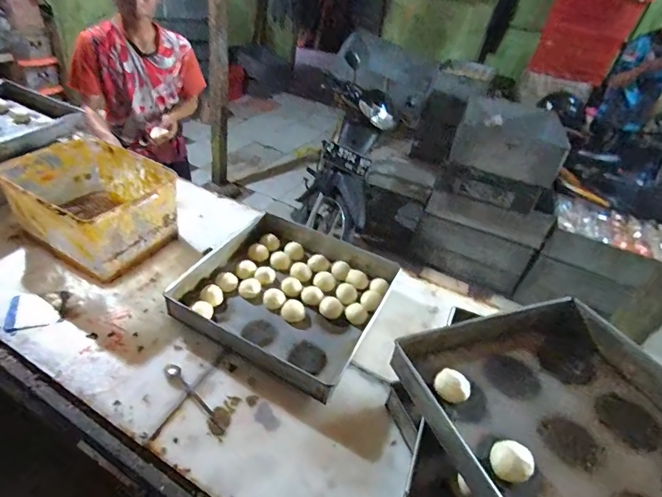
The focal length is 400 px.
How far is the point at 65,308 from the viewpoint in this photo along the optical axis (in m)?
0.840

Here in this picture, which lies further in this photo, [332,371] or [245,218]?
[245,218]

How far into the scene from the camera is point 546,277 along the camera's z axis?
2.392m

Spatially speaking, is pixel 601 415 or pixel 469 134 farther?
pixel 469 134

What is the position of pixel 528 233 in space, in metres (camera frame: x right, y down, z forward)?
(1.094, -0.085, 2.361)

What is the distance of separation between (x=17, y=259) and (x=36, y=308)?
18.5cm

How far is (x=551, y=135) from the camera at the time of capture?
2.476 metres

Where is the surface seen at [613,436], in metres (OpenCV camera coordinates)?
(0.426, 0.286, 0.652)

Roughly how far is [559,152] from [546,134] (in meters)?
0.441

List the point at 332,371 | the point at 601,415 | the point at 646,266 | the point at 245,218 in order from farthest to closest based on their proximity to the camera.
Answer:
the point at 646,266 → the point at 245,218 → the point at 332,371 → the point at 601,415

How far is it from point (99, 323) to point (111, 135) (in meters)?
0.929

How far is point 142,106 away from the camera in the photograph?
1468 mm

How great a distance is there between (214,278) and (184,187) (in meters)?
0.348

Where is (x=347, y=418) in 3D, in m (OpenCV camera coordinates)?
(0.028, 0.316, 0.749)

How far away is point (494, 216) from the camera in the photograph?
2383 mm

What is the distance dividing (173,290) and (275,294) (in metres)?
0.228

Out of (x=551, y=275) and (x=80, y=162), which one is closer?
(x=80, y=162)

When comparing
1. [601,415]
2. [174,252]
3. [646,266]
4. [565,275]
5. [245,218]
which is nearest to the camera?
[601,415]

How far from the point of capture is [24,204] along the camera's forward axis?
81.8cm

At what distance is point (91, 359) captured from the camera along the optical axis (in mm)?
750

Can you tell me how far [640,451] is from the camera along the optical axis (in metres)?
0.636

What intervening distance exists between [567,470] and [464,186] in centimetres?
198.1

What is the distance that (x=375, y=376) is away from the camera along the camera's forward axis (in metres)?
0.834
